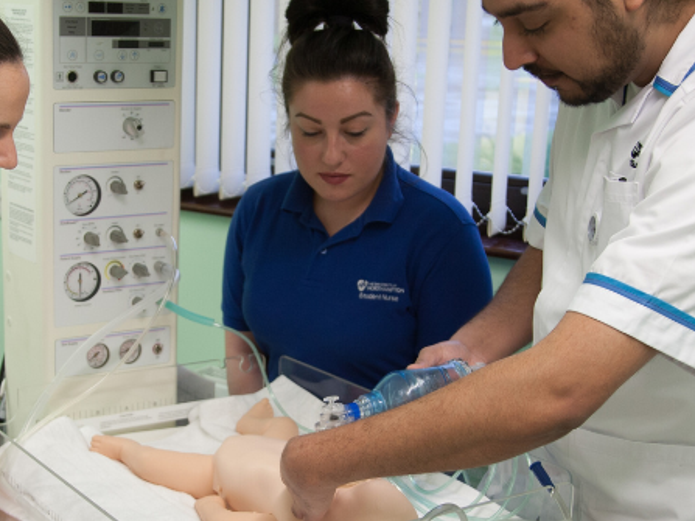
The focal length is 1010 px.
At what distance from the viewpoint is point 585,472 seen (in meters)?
1.38

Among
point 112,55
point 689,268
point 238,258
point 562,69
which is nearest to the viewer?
point 689,268

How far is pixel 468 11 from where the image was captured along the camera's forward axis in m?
2.33

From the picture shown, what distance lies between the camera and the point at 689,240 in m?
1.09

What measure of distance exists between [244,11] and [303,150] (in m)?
1.12

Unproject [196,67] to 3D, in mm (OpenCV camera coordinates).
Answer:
(-437, -556, 2938)

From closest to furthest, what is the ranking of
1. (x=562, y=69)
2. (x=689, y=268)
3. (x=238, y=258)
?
(x=689, y=268) < (x=562, y=69) < (x=238, y=258)

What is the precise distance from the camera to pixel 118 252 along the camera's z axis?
1.74 meters

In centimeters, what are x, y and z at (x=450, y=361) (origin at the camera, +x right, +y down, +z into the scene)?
(16, 16, 162)

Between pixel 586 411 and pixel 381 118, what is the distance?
0.88m

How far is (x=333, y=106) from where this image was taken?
1.79 meters

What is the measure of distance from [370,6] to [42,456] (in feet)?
3.16

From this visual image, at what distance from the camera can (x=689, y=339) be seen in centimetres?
109

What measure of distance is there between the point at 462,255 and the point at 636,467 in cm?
62

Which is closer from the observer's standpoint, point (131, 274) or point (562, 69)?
point (562, 69)

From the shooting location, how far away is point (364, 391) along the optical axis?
1.72 m

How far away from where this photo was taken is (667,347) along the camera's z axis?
1083mm

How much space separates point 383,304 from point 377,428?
721 mm

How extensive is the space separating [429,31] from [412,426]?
4.75ft

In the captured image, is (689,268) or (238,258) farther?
(238,258)

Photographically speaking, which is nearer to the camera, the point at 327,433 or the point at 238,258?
the point at 327,433

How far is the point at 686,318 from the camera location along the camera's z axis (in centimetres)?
109

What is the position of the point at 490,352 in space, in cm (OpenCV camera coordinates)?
(23, 15, 169)
